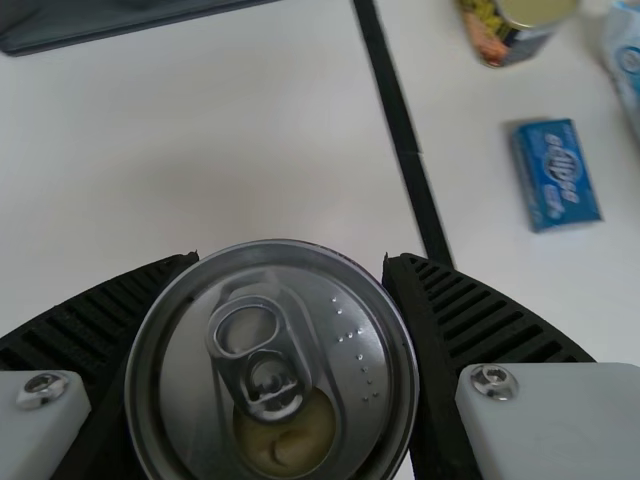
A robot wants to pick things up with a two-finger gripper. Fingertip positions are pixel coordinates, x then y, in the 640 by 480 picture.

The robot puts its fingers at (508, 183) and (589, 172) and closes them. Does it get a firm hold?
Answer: Yes

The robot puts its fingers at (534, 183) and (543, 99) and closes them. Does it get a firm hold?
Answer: No

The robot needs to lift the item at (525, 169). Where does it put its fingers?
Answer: [[503, 207], [593, 150]]

